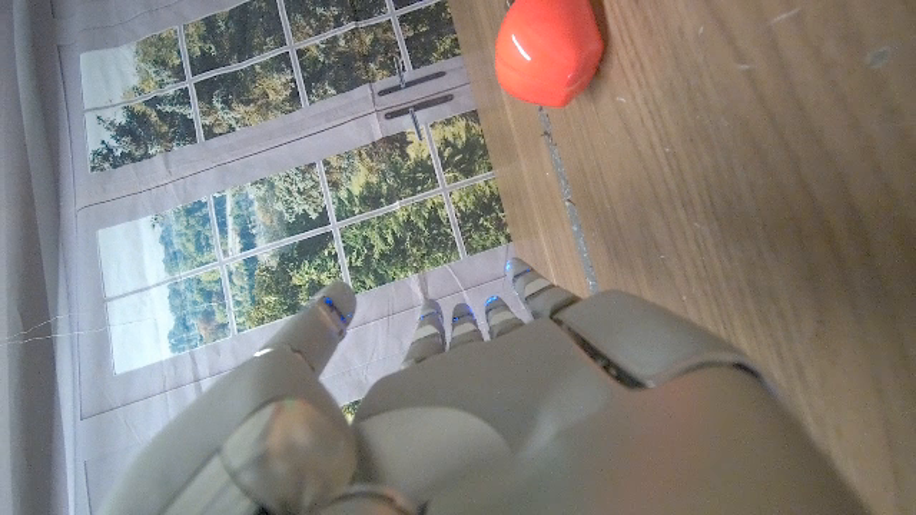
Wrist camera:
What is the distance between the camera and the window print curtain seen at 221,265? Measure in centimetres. Depth: 53.7 centimetres.
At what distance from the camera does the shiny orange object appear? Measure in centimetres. The shiny orange object sits about 17.0 centimetres away.
